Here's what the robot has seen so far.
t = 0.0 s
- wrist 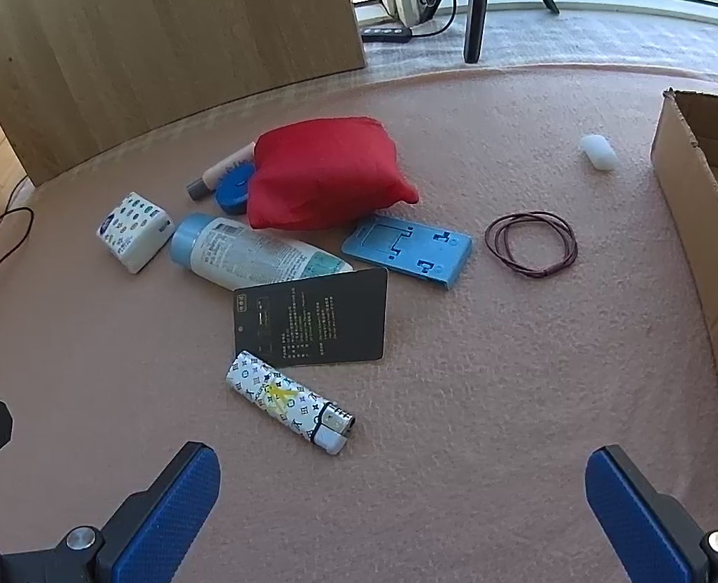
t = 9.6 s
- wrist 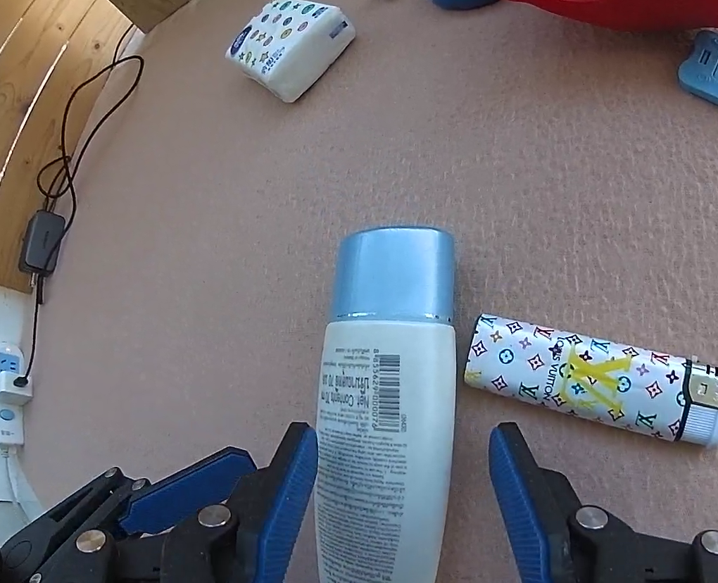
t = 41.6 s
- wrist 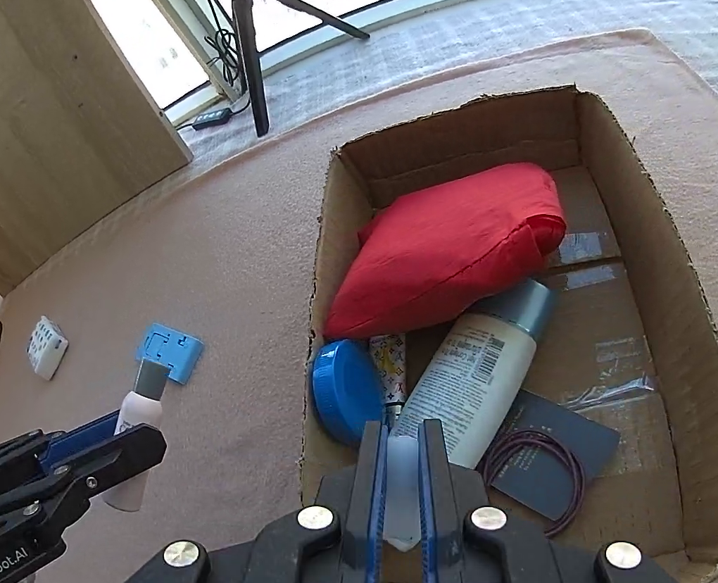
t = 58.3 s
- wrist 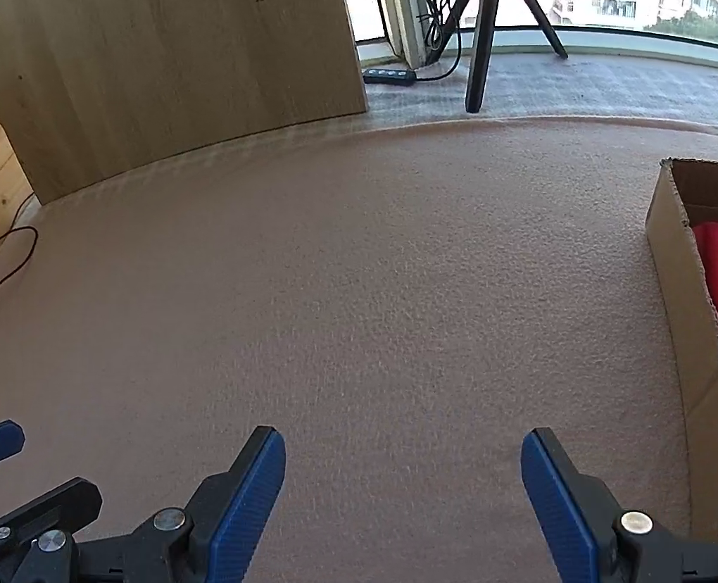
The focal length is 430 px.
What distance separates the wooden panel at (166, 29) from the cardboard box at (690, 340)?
54.0 centimeters
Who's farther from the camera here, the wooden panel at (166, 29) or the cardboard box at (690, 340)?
the wooden panel
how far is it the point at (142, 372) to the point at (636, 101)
53.4 centimeters
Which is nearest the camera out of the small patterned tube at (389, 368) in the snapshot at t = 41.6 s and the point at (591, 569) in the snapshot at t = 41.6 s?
the point at (591, 569) in the snapshot at t = 41.6 s
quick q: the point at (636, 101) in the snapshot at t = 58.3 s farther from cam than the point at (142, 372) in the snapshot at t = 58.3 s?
yes
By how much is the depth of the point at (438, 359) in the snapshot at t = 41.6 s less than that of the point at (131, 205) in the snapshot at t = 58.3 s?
24.7 centimeters
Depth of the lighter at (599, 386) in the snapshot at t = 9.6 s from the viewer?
10.1 centimeters
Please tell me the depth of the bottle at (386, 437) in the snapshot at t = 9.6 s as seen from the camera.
11.3 centimeters
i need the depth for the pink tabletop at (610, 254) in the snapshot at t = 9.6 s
11.6 centimeters
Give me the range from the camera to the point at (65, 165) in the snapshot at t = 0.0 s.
51.6 centimeters
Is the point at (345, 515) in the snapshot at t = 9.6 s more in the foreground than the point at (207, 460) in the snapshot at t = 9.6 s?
yes
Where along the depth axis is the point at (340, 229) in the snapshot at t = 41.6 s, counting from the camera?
25.0 centimeters
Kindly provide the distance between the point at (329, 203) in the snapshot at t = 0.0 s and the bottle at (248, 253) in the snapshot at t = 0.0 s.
5.8 centimeters
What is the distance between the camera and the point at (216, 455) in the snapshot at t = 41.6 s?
26.2 centimeters
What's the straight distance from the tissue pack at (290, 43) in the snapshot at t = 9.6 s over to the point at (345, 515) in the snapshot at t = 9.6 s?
20.5 centimeters
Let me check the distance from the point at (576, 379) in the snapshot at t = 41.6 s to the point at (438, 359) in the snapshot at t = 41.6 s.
7.1 centimeters
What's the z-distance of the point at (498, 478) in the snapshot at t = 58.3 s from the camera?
19.4 centimeters
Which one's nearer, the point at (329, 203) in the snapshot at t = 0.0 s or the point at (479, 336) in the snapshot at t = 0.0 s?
the point at (479, 336) in the snapshot at t = 0.0 s
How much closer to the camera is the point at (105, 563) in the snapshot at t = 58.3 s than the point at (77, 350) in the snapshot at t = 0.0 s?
24.1 centimeters
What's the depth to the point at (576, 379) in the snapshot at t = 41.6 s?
19.1 centimeters
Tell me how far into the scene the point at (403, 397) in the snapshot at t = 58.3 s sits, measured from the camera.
23.5 centimeters
